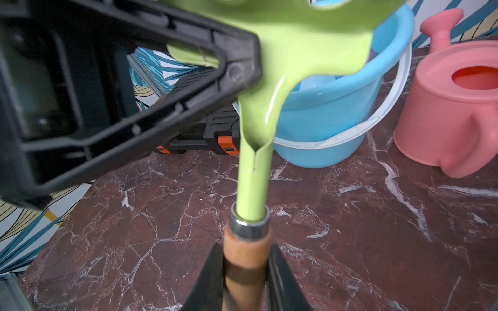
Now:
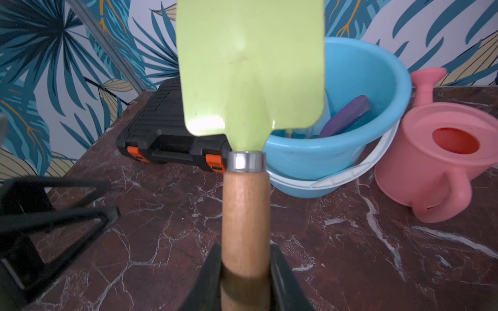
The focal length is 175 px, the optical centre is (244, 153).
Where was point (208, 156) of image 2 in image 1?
[220, 138]
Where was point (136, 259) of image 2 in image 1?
[162, 236]
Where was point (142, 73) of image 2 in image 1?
[160, 77]
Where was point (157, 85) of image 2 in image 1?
[173, 85]
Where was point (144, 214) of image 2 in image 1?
[168, 198]
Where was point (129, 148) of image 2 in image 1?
hidden
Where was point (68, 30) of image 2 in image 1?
hidden
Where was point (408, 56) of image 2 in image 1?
[425, 12]
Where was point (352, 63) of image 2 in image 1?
hidden
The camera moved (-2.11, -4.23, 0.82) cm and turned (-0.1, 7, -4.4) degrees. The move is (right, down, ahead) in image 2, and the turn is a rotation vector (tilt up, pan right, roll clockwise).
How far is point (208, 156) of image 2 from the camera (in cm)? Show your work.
In image 1: (220, 138)
Lens distortion: small
Corrected for the turn = (220, 138) rotated by (0.1, -7, 4.4) degrees = (199, 135)
Disparity in y = 135 - 156 = -21 px
Pixels from centre = 135 - 153 = -18 px
Depth = (focal length · move down - pixels from centre · move ahead) / disparity = (175 · (-4.23) - (-18) · 0.82) / (-21) = (-740.25 - (-14.76)) / (-21) = -725.49 / (-21) = 34.5 cm
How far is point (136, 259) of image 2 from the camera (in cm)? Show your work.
In image 1: (162, 236)
Lens distortion: small, but non-square pixels can throw off triangulation
Estimated depth ≈ 33.4 cm
